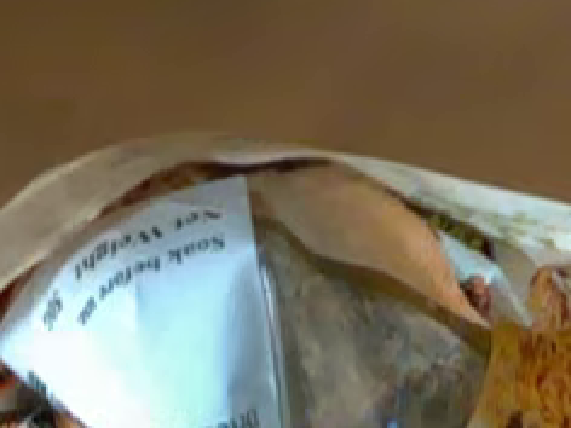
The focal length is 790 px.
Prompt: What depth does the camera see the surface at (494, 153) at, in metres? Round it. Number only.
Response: 0.14

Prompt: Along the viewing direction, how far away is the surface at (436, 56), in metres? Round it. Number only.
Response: 0.15

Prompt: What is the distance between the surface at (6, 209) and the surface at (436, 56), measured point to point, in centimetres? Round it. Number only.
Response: 8

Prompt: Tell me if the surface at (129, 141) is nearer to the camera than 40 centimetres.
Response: yes

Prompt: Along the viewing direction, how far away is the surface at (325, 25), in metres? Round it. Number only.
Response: 0.15

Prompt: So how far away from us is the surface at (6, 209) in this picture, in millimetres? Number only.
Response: 140

